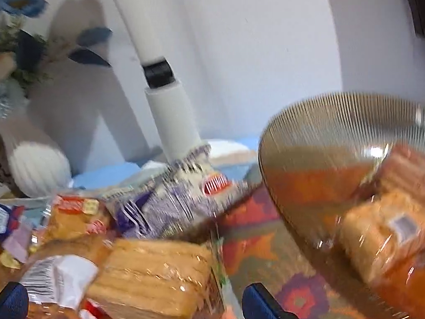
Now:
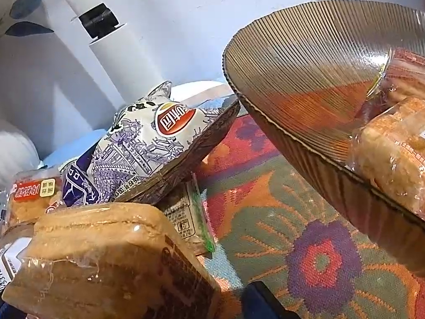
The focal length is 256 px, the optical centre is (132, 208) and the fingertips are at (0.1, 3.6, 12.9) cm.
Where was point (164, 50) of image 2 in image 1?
[204, 107]
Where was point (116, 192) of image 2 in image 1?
[165, 230]
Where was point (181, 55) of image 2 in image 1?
[216, 115]
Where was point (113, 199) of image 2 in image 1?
[162, 235]
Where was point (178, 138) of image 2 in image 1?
[216, 200]
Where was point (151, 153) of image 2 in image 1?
[195, 207]
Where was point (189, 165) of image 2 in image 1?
[217, 219]
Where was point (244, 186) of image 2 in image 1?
[252, 239]
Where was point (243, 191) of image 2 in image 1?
[250, 243]
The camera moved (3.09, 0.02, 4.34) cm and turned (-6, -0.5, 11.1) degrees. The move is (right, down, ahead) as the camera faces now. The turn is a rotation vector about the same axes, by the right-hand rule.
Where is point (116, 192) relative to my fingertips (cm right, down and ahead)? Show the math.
Same point in image 1: (165, 230)
Lens distortion: small
With the camera's turn undone = (165, 230) rotated by (6, 0.5, -11.1) degrees = (168, 196)
Disparity in x = 168 - 116 = 52 px
Pixels from centre = 168 - 132 = 36 px
Depth = (focal length * move right - pixels from centre * move ahead) / disparity = (256 * 3.09 - 36 * 4.34) / 52 = (791.04 - 156.24) / 52 = 634.8 / 52 = 12.2 cm
Right of the camera = (x - centre x) * depth / focal length = (116 - 132) * 12.2 / 256 = -0.8 cm
Down from the camera = (y - centre y) * depth / focal length = (192 - 208) * 12.2 / 256 = -0.8 cm
From the fingertips = (right, down, depth) - fingertips = (-0.8, -0.8, 12.2) - (0.1, 3.6, 12.9) = (-0.9, -4.4, -0.7) cm
Would the fingertips close on that exact spot? no
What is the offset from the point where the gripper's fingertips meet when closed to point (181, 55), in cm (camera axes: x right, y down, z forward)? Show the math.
Same point in image 1: (216, 115)
Lens distortion: large, but it has little effect on this depth
With the camera's turn undone = (216, 115) rotated by (6, 0.5, -11.1) degrees = (199, 67)
Disparity in x = 199 - 181 = 18 px
Pixels from centre = 199 - 132 = 67 px
Depth = (focal length * move right - pixels from centre * move ahead) / disparity = (256 * 3.09 - 67 * 4.34) / 18 = (791.04 - 290.78) / 18 = 500.26 / 18 = 27.8 cm
Right of the camera ≈ 6.2 cm
Down from the camera ≈ -19.3 cm
From the fingertips = (right, down, depth) - fingertips = (6.2, -19.3, 27.8) - (0.1, 3.6, 12.9) = (6.1, -22.9, 14.9) cm
Would the fingertips close on that exact spot? no
